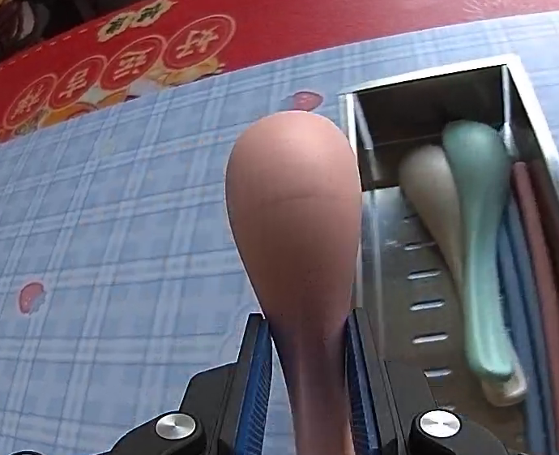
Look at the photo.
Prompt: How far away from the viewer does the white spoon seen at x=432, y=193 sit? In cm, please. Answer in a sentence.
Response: The camera is 22.4 centimeters from the white spoon seen at x=432, y=193.

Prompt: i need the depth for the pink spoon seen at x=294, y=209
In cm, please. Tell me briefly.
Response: 11.3 centimeters or so.

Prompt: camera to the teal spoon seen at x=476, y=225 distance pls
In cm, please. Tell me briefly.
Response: 20.6 centimeters, roughly.

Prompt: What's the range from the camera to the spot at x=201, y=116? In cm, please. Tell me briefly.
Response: Estimated at 35.2 centimeters.

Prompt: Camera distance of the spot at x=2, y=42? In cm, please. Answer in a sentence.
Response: The camera is 78.1 centimeters from the spot at x=2, y=42.

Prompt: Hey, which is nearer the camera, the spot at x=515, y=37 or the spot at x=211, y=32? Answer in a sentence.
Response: The spot at x=515, y=37 is closer to the camera.

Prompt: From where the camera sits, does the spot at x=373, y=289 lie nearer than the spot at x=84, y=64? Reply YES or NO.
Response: YES.

